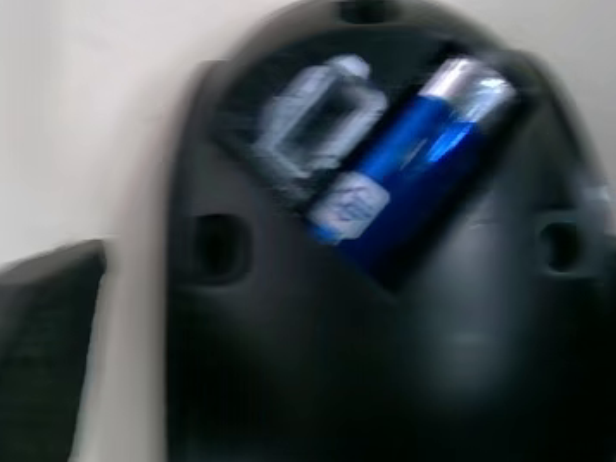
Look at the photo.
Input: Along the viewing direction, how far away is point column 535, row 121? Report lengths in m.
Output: 0.086 m
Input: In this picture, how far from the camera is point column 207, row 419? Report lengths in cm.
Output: 8.2 cm
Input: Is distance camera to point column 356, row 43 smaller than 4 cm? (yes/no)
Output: No
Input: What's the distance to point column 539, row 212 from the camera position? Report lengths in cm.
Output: 8.4 cm
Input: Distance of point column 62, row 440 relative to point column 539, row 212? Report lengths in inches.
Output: 2.5 in
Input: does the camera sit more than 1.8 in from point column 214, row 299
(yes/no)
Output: Yes
